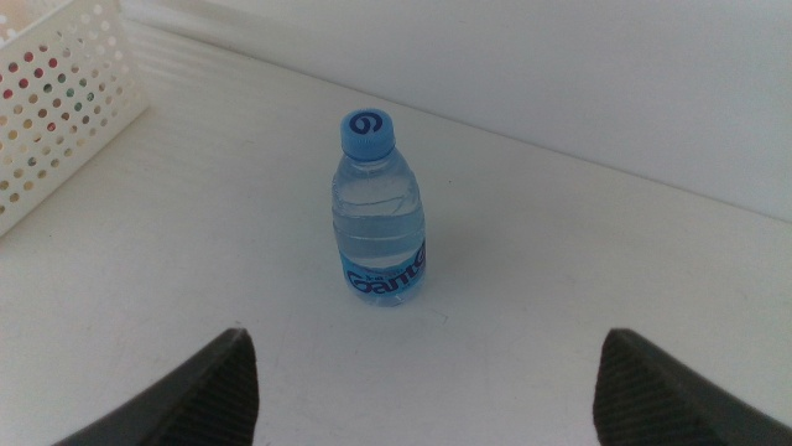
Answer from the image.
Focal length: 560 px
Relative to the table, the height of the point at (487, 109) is 1.7 centimeters.
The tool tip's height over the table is 27.9 centimeters.
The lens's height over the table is 39.2 centimeters.
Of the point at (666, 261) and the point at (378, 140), the point at (666, 261) is lower.
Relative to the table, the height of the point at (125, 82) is 4.2 centimeters.
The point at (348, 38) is 5.4 centimeters above the table.
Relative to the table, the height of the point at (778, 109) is 10.7 centimeters.
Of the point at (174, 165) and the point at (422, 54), the point at (174, 165) is lower.
